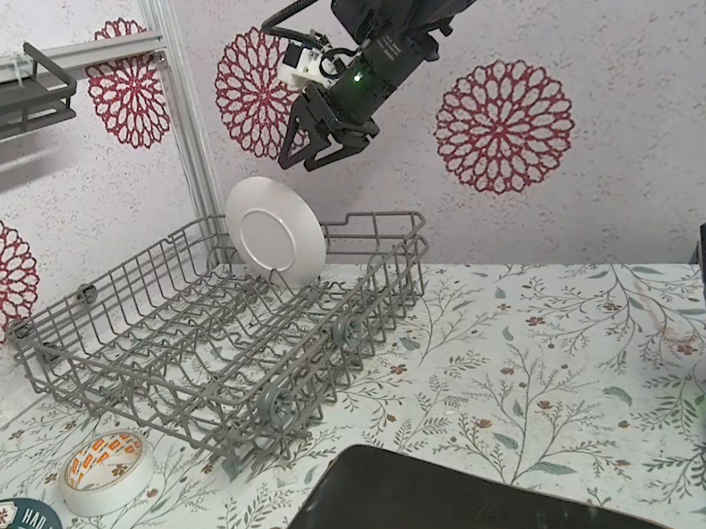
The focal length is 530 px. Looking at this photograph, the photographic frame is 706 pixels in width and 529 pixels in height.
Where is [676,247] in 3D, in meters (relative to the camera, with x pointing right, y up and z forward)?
(0.386, 0.019, 0.777)

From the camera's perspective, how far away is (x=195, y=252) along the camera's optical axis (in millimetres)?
992

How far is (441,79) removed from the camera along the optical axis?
79.3 cm

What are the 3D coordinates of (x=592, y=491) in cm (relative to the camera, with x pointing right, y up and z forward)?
(16.7, -15.6, 44.2)

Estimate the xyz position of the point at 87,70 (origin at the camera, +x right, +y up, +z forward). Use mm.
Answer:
(-429, 295, 779)

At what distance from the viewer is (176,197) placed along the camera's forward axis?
0.964 m

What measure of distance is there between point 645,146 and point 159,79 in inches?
29.24

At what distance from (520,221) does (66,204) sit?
678mm

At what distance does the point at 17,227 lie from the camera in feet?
2.225

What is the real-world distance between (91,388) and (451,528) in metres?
0.499

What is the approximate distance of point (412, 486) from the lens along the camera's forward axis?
1.260 feet

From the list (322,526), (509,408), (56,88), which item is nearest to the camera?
(322,526)

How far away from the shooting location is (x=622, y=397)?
0.532 meters

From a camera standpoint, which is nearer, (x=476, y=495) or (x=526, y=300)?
(x=476, y=495)

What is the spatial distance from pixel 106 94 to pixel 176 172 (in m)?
0.195

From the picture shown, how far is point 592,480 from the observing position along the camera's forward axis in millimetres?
450

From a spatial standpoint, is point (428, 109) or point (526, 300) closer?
point (526, 300)

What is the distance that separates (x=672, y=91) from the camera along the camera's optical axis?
71.5 cm

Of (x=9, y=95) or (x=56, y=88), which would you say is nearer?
(x=9, y=95)

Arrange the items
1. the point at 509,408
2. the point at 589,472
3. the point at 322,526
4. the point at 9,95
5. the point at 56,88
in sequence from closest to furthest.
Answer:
1. the point at 322,526
2. the point at 589,472
3. the point at 509,408
4. the point at 9,95
5. the point at 56,88

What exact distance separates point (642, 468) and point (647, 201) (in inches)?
16.01

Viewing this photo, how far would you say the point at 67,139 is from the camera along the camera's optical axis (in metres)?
0.751

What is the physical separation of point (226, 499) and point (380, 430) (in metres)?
0.159
